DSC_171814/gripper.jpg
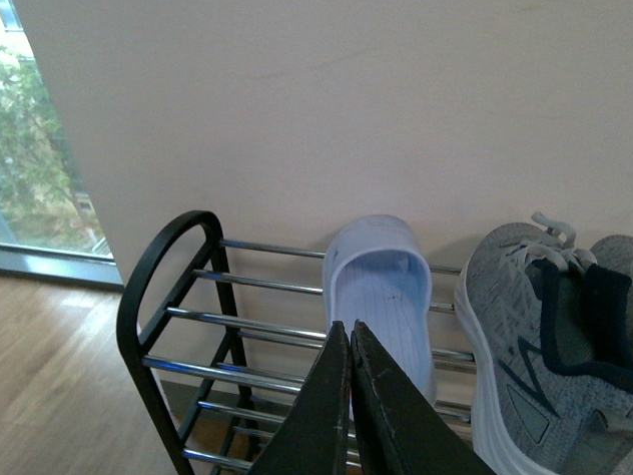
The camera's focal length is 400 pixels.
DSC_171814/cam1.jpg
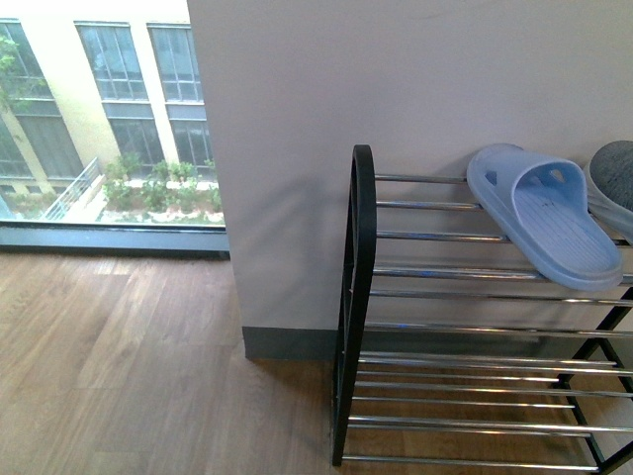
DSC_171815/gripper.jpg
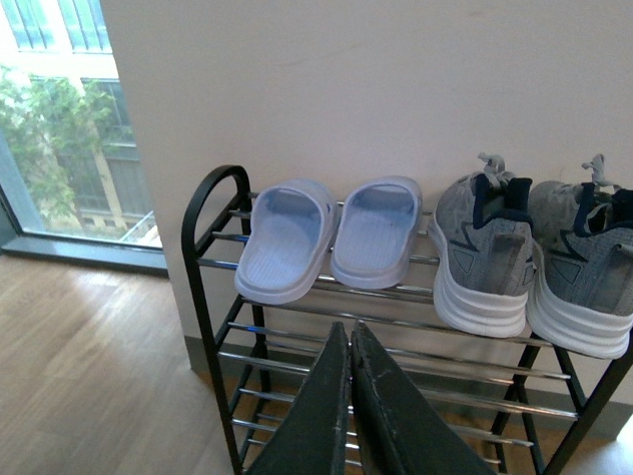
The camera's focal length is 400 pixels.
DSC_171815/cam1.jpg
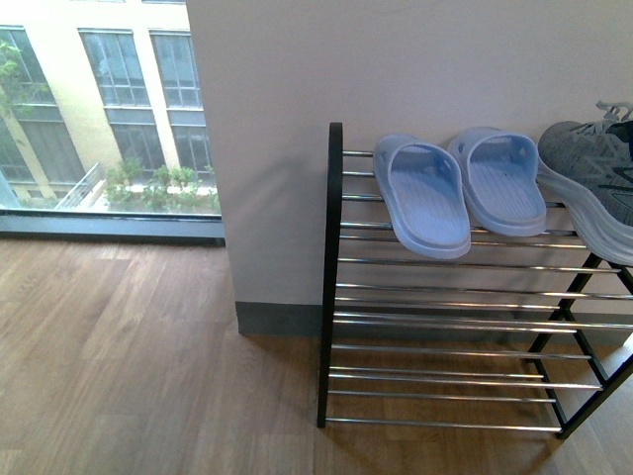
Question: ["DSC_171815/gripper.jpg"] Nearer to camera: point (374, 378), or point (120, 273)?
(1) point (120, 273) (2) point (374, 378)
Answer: 2

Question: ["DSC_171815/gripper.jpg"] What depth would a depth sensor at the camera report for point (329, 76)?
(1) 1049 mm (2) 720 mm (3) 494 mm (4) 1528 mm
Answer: 3

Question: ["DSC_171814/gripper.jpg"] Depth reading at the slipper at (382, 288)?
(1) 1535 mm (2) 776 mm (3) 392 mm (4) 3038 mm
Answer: 3

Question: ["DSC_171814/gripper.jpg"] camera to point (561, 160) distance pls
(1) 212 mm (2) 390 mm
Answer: 2

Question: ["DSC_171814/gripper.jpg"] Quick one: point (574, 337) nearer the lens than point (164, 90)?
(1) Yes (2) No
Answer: 1

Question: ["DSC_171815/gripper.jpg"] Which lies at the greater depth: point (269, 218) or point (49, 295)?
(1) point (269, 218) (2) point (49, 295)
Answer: 2

